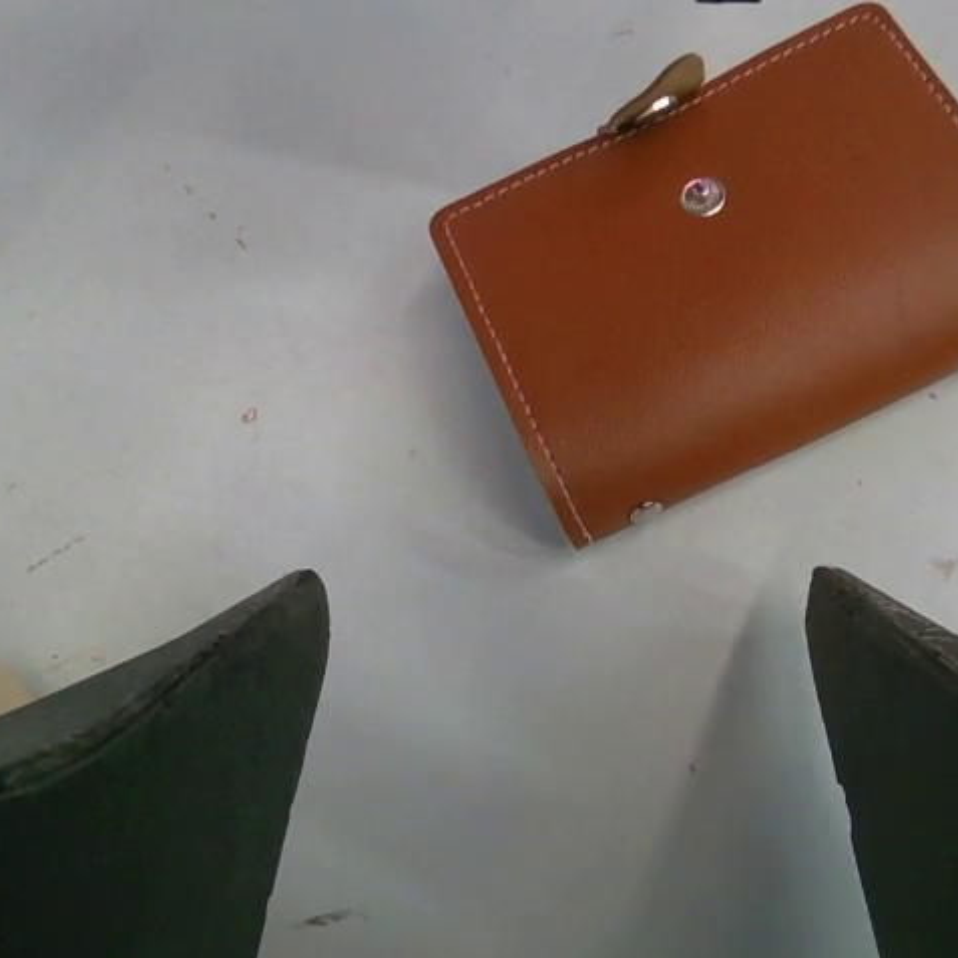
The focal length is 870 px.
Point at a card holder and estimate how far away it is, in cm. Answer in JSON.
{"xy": [734, 272], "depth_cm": 16.5}
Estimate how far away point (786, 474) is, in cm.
17.6
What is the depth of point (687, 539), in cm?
17.5
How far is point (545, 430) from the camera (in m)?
0.163
